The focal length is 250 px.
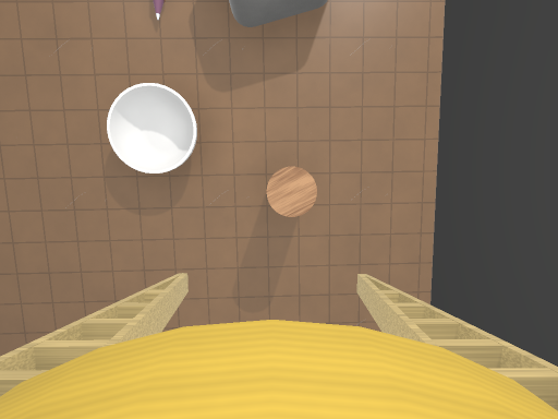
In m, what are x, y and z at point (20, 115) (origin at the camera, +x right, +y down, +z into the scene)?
(-0.301, -0.110, 0.295)

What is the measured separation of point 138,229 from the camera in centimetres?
31.3

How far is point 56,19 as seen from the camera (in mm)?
285

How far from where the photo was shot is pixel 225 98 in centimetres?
29.9

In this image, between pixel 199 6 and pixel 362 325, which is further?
pixel 362 325

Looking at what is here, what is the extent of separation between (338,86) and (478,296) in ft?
1.962

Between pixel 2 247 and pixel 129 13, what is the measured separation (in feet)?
1.040

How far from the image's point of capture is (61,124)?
0.298m

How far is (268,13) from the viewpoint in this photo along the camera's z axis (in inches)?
10.87

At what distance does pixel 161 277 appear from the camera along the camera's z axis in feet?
1.051

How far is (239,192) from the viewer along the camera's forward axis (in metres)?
0.312

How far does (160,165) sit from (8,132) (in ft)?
0.606

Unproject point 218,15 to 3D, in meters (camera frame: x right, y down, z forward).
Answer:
(-0.069, -0.221, 0.290)

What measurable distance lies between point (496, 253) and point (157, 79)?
0.697m

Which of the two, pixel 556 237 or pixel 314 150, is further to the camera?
pixel 556 237

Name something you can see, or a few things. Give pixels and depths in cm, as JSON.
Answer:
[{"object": "cylinder", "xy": [291, 191], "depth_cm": 23.7}, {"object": "bowl", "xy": [152, 128], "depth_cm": 29.7}]

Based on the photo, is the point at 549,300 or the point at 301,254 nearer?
the point at 301,254

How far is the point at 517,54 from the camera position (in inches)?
19.14
